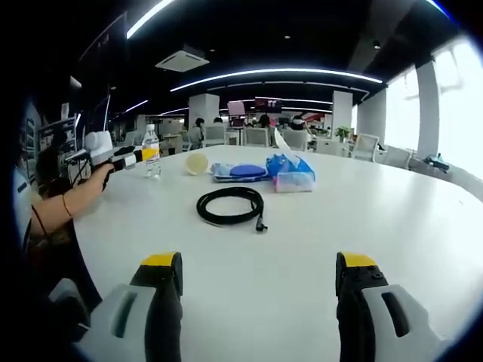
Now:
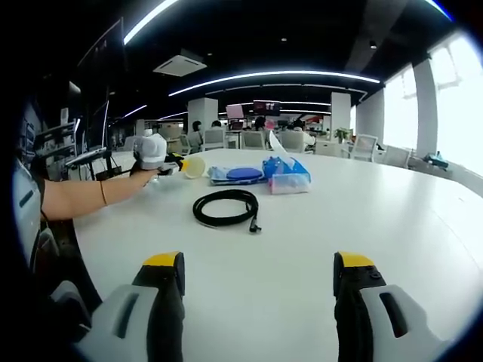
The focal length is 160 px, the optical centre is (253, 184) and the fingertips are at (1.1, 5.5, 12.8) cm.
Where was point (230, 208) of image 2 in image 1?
[235, 206]
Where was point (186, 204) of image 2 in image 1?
[190, 201]
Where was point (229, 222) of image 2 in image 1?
[235, 221]
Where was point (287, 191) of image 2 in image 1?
[291, 189]
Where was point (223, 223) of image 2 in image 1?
[228, 221]
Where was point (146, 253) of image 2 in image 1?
[147, 252]
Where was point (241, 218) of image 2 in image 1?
[246, 216]
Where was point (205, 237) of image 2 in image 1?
[209, 235]
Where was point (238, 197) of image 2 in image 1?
[242, 194]
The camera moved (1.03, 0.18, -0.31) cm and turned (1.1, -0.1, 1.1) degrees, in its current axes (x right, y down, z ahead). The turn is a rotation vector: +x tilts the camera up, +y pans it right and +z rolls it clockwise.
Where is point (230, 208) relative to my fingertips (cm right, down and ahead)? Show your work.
Match in image 1: (235, 206)
Lens distortion: small
With the camera's turn undone = (235, 206) rotated by (-1.1, 0.1, -1.1) degrees = (236, 209)
Parallax in x = 236 - 230 = 6 px, too small to triangulate
Depth: about 31.2 cm
Right of the camera: about -4.6 cm
Down from the camera: about 4.8 cm
From the fingertips = (right, down, depth) - fingertips = (-4.6, 4.8, 31.2) - (1.1, 5.5, 12.8) = (-5.7, -0.7, 18.4) cm
Between the fingers? no
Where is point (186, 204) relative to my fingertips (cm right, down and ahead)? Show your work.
Match in image 1: (190, 201)
Lens distortion: small
With the camera's turn undone = (190, 201) rotated by (-1.1, 0.1, -1.1) degrees = (191, 205)
Parallax in x = 191 - 186 = 5 px, too small to triangulate
Depth: about 32.4 cm
Right of the camera: about -14.6 cm
Down from the camera: about 4.5 cm
From the fingertips = (right, down, depth) - fingertips = (-14.6, 4.5, 32.4) - (1.1, 5.5, 12.8) = (-15.7, -1.0, 19.6) cm
Between the fingers? no
